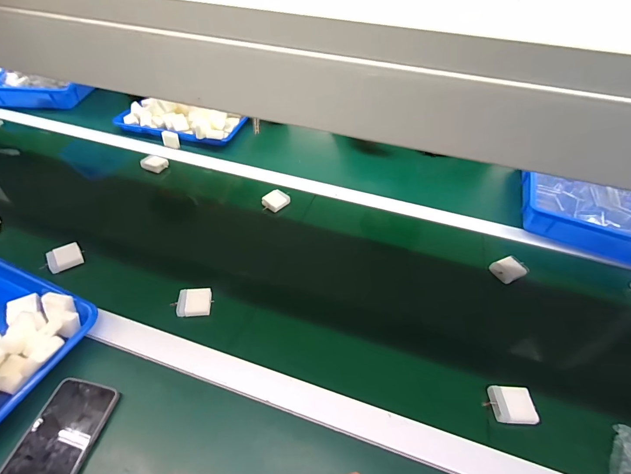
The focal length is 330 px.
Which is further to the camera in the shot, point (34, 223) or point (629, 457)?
point (34, 223)

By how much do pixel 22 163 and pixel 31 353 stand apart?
41.46 inches

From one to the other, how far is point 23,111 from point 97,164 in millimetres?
237

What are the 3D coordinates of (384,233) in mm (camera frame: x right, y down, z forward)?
(156, -8, 759)

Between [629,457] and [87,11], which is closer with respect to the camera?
[87,11]

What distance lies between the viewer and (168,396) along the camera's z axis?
541 mm

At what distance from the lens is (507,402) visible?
437 mm

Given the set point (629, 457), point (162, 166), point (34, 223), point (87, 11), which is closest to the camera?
point (87, 11)

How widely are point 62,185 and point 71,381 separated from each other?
1006 mm

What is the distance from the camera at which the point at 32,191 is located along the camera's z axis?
3.748 feet

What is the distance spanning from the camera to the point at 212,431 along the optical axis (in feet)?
1.88

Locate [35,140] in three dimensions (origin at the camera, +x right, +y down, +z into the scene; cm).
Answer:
(-92.3, -31.8, 105.2)

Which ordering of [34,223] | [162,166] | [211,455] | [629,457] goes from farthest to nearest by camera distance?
[34,223] → [162,166] → [211,455] → [629,457]

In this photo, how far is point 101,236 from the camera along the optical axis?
1.17 m

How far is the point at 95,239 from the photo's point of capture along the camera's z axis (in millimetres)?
1171

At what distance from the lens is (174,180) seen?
3.441ft

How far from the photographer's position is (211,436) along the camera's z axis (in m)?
0.57

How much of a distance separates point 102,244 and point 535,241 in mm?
1323

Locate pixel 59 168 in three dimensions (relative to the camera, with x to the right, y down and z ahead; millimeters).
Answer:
(-893, -240, 1118)

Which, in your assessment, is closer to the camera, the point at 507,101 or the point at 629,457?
the point at 507,101

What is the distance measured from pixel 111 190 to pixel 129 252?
23.7cm

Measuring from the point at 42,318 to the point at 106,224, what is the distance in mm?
855

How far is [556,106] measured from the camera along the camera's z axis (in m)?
0.15
